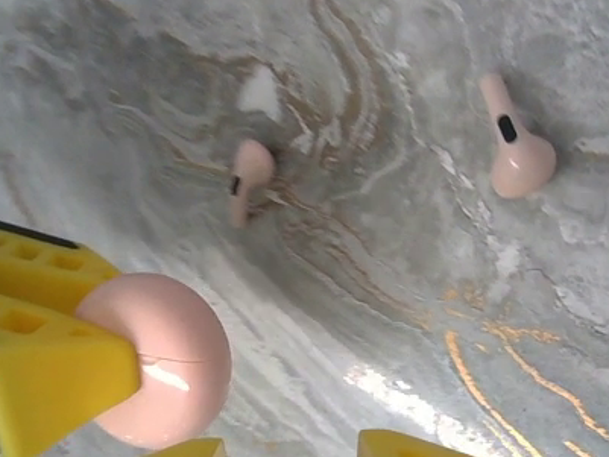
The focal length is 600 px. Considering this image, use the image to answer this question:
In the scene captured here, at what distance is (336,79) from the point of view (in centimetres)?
19.0

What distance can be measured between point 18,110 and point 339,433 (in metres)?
0.266

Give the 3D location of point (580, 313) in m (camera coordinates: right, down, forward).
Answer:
(0.067, 0.021, 0.145)

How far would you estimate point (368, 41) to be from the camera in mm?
182

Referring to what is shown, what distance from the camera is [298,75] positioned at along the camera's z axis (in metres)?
0.201

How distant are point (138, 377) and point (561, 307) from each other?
0.107 meters

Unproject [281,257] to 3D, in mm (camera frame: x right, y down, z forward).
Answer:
(-8, 10, 208)

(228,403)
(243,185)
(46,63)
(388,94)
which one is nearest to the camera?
(388,94)

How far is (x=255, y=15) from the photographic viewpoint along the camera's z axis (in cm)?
21.3

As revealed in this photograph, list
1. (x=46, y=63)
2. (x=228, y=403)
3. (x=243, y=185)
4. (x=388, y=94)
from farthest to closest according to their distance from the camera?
(x=46, y=63) → (x=228, y=403) → (x=243, y=185) → (x=388, y=94)

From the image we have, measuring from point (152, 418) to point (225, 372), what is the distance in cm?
2.2

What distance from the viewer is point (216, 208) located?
0.230m

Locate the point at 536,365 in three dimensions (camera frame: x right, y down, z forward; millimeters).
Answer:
(59, 35, 152)

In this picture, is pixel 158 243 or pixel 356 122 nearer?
pixel 356 122

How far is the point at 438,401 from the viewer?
171 mm

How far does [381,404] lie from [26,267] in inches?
4.50

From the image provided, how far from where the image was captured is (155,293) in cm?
15.0

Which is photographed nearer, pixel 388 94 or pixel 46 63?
pixel 388 94

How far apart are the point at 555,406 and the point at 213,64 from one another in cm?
16.5

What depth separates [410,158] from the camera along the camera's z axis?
0.174 metres

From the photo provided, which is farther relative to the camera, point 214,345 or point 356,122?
point 356,122

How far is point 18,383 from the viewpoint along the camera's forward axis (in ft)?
0.444

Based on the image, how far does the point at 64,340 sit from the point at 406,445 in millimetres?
91
